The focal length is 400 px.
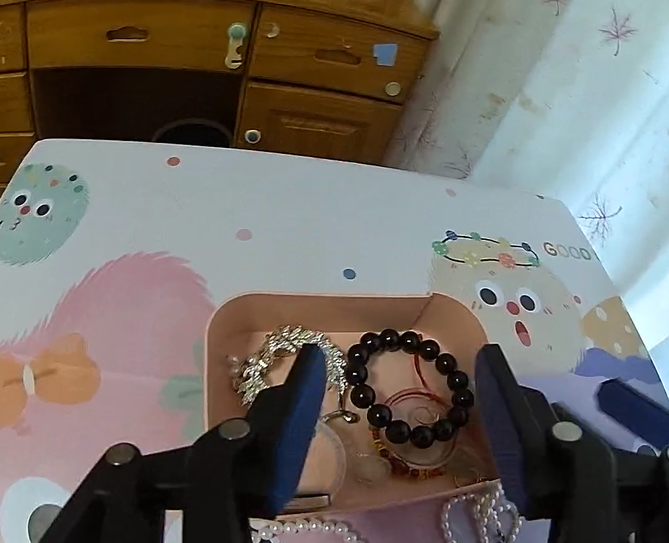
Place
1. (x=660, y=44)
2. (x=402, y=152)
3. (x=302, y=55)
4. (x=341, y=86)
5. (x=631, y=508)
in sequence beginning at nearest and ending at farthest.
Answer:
1. (x=631, y=508)
2. (x=660, y=44)
3. (x=302, y=55)
4. (x=341, y=86)
5. (x=402, y=152)

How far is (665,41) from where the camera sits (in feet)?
0.96

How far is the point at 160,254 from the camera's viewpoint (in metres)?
0.28

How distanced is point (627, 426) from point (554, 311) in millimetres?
228

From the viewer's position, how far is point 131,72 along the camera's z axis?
654mm

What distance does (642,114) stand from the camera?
347 mm

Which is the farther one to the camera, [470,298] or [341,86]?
[341,86]

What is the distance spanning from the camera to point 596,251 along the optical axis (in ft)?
1.43

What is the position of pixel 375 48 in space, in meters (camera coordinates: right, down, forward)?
(0.066, -0.421, 0.668)

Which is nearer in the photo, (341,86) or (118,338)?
(118,338)

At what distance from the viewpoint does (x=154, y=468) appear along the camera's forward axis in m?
0.07

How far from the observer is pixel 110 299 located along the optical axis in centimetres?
25.1

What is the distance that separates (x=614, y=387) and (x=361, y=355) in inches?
6.11

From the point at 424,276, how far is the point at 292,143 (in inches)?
23.41

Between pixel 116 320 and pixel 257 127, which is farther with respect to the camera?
pixel 257 127

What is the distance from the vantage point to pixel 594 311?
0.36 meters

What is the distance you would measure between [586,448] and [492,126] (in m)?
0.57

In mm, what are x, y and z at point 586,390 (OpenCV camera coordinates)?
(221, 111, 294)

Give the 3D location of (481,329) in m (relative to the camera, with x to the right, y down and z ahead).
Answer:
(0.096, 0.039, 0.251)

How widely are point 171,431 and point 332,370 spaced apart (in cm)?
10.9

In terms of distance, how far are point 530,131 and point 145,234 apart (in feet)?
1.53

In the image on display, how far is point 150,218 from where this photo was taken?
0.994 feet

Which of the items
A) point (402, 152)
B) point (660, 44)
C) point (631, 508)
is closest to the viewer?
point (631, 508)
